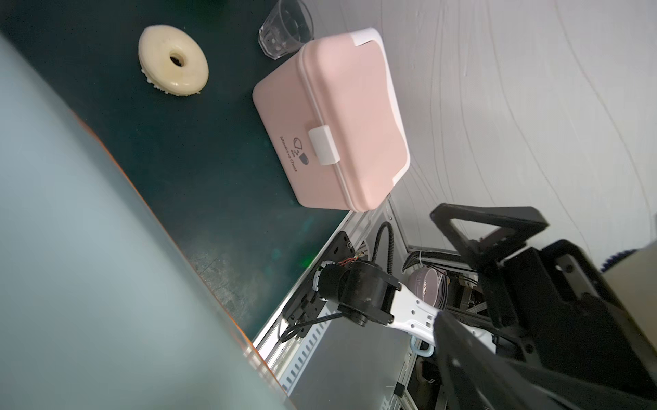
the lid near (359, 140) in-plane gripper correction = 0.043 m to the right, 0.019 m up
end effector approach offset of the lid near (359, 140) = 0.229 m
